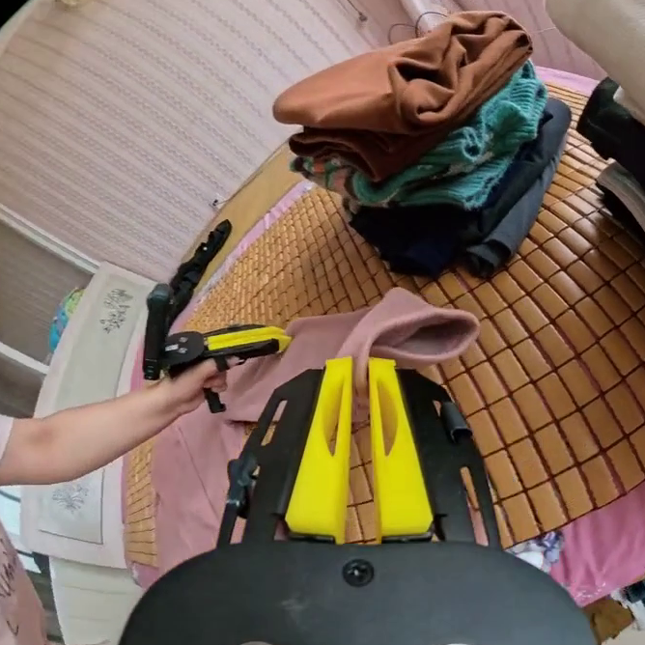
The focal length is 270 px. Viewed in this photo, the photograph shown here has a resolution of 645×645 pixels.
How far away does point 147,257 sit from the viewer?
1.708 meters

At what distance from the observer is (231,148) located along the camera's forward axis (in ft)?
4.456

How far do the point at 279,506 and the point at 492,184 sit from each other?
1.041ft

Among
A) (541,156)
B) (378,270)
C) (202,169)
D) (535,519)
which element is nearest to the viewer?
(535,519)

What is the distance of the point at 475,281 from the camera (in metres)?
0.254

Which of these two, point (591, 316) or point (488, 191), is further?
point (488, 191)

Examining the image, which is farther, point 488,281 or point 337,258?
point 337,258

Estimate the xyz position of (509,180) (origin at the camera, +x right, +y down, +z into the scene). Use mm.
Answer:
(195, -163, 229)

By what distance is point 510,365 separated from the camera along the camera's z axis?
19.3 cm

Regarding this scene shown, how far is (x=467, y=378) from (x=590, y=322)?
123 millimetres

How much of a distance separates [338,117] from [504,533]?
368mm

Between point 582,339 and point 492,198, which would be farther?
point 492,198

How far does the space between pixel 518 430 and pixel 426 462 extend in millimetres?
167

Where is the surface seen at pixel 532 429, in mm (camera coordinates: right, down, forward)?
(163, 79, 158)

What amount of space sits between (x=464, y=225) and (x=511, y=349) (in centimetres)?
13.8

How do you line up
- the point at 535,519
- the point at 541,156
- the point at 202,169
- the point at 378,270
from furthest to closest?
the point at 202,169
the point at 378,270
the point at 541,156
the point at 535,519

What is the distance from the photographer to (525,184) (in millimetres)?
226

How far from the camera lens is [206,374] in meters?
0.333

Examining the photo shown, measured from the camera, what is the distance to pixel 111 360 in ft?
4.332

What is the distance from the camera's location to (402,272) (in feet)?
1.092

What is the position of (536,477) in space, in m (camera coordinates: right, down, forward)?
(0.159, 0.112, 0.139)

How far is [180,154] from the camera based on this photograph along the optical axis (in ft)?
4.317

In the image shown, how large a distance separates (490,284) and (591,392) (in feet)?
0.469
